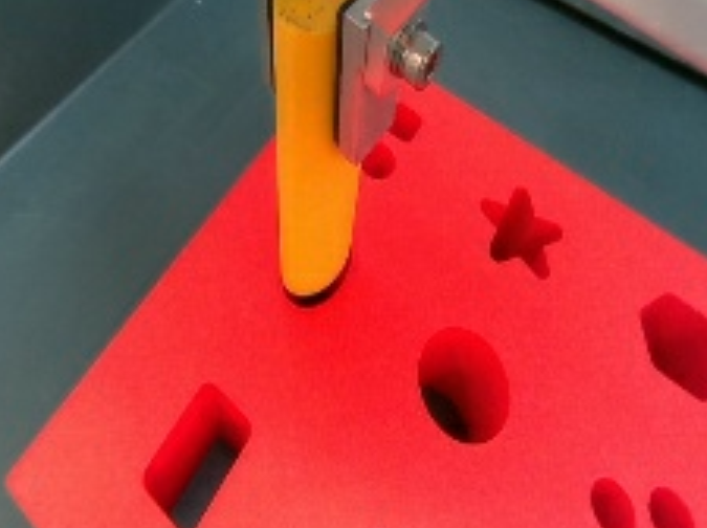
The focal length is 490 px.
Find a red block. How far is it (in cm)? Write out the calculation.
Location: (460, 419)
Opposite edges: (111, 344), (699, 344)
Size in pixels = 699 - 111 = 588 px
True size ≈ 24.8 cm
Distance from the camera = focal length * true size / size in pixels = 490 * 24.8 / 588 = 20.7 cm
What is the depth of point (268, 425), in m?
0.178
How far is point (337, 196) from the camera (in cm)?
16.1
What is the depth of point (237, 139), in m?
0.310
